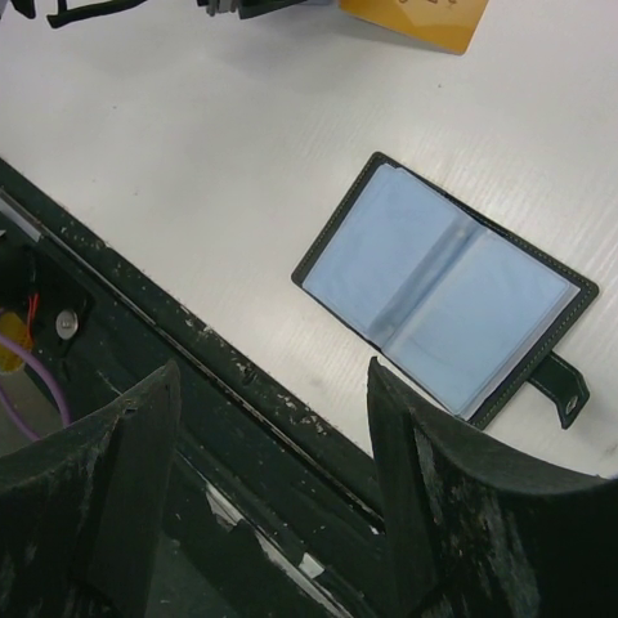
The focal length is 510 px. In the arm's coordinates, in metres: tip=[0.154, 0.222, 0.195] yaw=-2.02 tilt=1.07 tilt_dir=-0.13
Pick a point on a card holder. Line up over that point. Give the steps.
Card holder: pixel (453, 296)
Going straight down, the gripper lands at: (430, 373)
Error right in the image: about 0.016 m
Error up in the image: about 0.044 m
Image right, in the arm's axes = (cos(yaw), sin(yaw)) = (cos(-2.02), sin(-2.02)) = (-0.434, -0.901)
Image up, in the arm's axes = (-sin(yaw), cos(yaw)) = (0.901, -0.434)
Move = error right * image right + error up * image up = 0.016 * (-0.434, -0.901) + 0.044 * (0.901, -0.434) = (0.033, -0.034) m
Goal = tip + move = (0.154, 0.222) + (0.033, -0.034) = (0.187, 0.188) m
Distance to move = sqrt(0.033^2 + (-0.034)^2) = 0.047 m
Lined up before the move (within 0.02 m)? 0.047 >= 0.02, so no
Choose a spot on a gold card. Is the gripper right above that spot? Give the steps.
Gold card: pixel (446, 25)
Going straight down, the gripper lands at: (430, 373)
Error right in the image: about 0.021 m
Error up in the image: about 0.218 m
Image right, in the arm's axes = (cos(yaw), sin(yaw)) = (cos(-2.02), sin(-2.02)) = (-0.434, -0.901)
Image up, in the arm's axes = (-sin(yaw), cos(yaw)) = (0.901, -0.434)
Move = error right * image right + error up * image up = 0.021 * (-0.434, -0.901) + 0.218 * (0.901, -0.434) = (0.187, -0.114) m
Goal = tip + move = (0.154, 0.222) + (0.187, -0.114) = (0.341, 0.108) m
Distance to move = sqrt(0.187^2 + (-0.114)^2) = 0.219 m
Lined up (within 0.02 m)? 0.219 >= 0.02, so no
